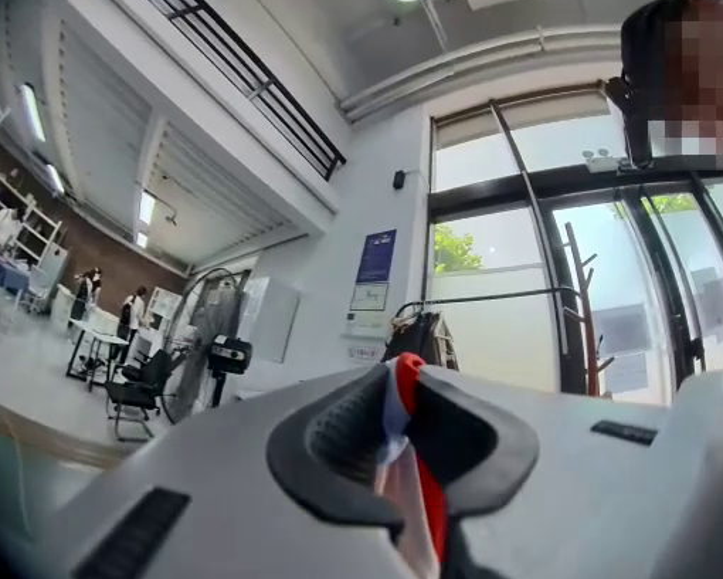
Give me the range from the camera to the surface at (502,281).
roughly 135.9 centimetres
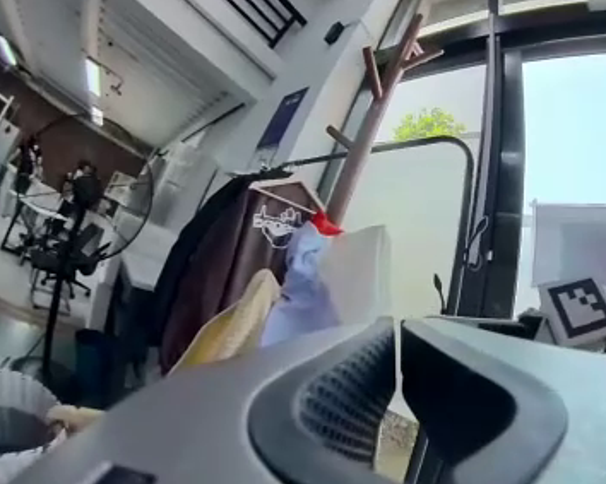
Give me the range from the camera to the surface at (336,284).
roughly 33.4 centimetres
